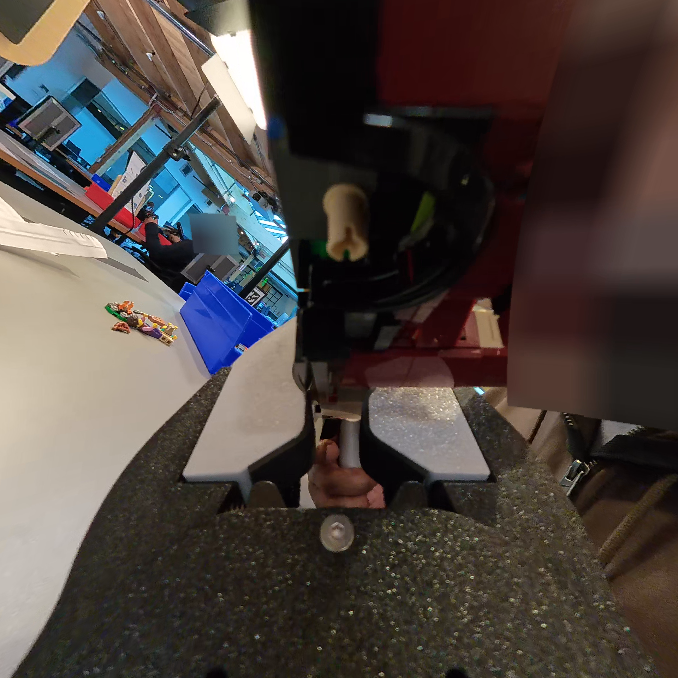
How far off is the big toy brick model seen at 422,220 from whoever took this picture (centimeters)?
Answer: 5.3
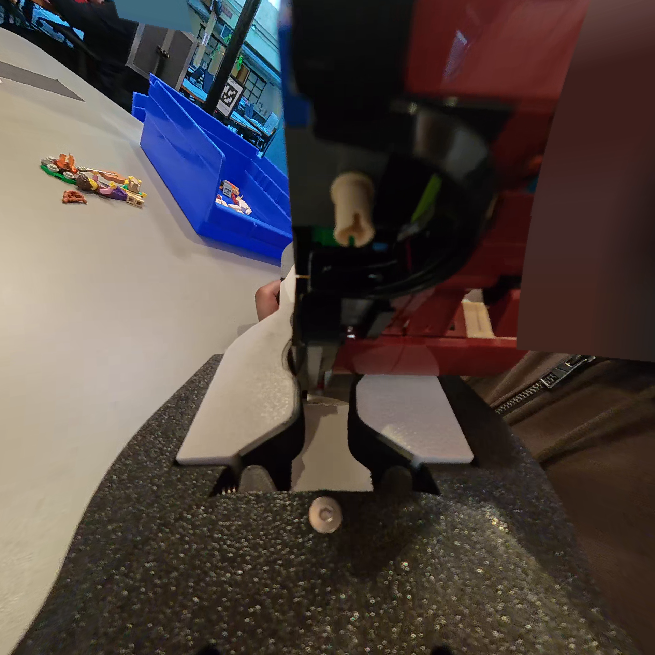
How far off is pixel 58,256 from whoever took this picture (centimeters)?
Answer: 19.7
